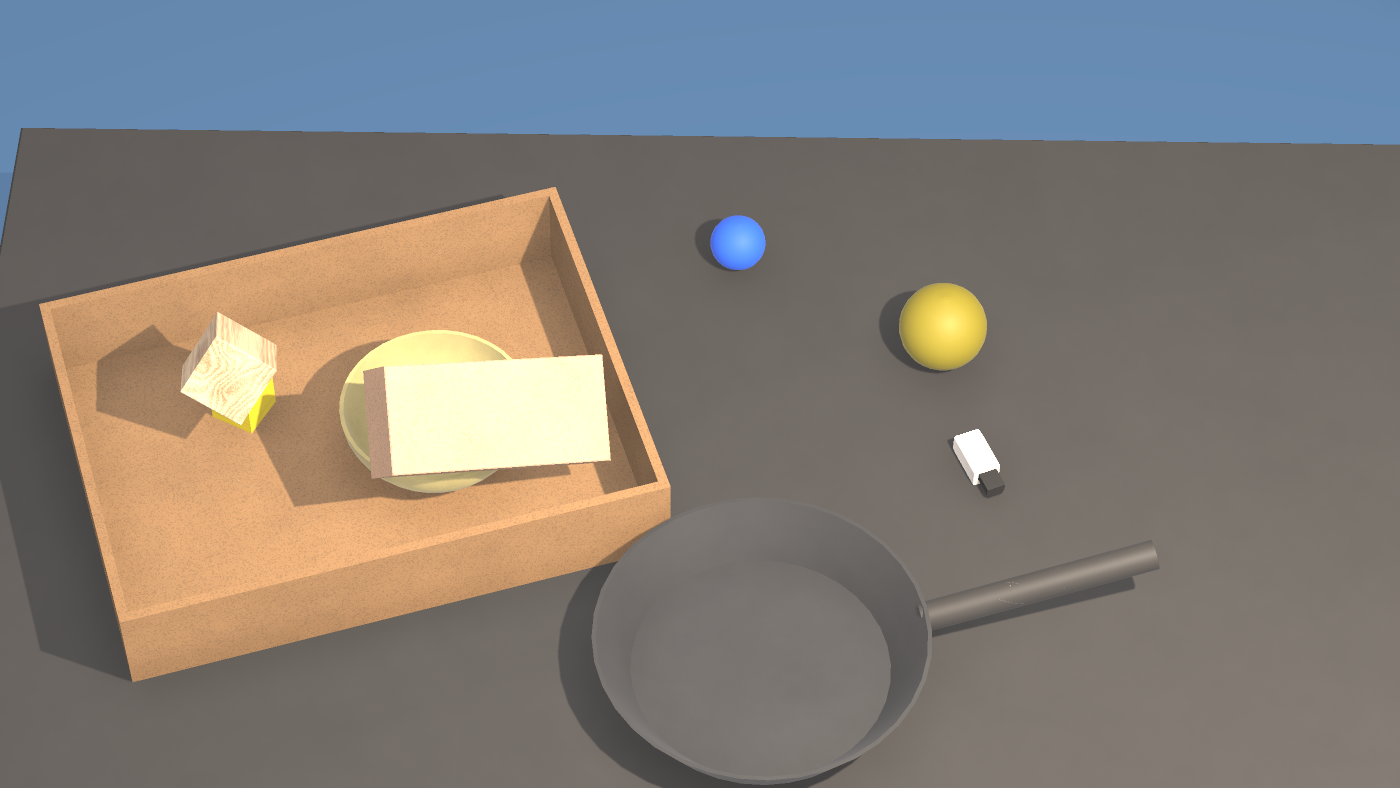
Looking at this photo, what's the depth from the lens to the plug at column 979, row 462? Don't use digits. eight feet
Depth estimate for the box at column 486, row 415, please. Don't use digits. eight feet
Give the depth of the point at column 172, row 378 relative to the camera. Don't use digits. eight feet
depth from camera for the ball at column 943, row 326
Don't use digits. eight feet
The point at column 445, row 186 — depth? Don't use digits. nine feet
